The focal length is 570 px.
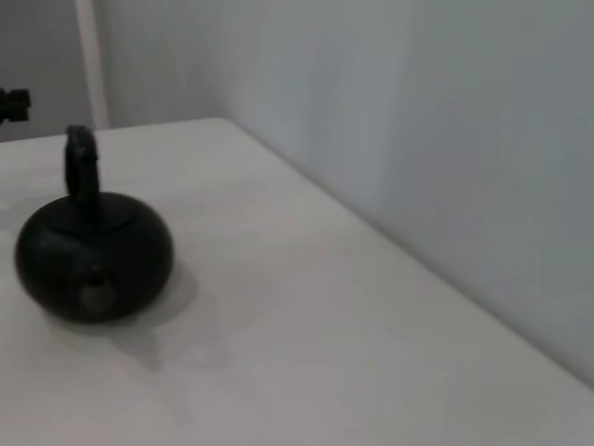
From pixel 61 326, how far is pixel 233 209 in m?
0.24

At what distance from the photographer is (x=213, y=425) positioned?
403 mm

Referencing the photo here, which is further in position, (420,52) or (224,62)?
(224,62)

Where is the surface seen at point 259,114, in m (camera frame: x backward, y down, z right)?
(-0.815, -0.153, -0.052)

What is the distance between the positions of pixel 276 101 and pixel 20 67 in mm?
909

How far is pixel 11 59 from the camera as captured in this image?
1.38 m

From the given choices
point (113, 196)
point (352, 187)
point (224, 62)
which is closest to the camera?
point (113, 196)

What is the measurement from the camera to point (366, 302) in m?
0.53

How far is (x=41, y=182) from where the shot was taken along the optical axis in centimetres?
70.3

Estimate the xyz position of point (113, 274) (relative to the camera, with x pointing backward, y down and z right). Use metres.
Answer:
(-0.450, 0.040, -0.142)

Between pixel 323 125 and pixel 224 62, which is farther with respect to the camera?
pixel 224 62

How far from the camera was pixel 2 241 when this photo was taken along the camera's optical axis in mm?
592

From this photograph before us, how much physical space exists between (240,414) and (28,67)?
125.5 cm

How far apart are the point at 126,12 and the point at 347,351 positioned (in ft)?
3.10

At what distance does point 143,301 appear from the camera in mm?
484

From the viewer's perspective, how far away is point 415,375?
17.67 inches

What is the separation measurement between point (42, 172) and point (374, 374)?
50.2 cm

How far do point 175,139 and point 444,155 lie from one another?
1.415 feet

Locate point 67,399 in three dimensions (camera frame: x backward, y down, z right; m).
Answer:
(-0.420, 0.128, -0.165)

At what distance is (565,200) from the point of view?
447 millimetres

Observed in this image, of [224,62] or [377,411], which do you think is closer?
[377,411]

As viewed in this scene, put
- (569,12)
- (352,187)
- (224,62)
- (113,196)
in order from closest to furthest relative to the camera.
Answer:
(569,12)
(113,196)
(352,187)
(224,62)

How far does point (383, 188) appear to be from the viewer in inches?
24.69
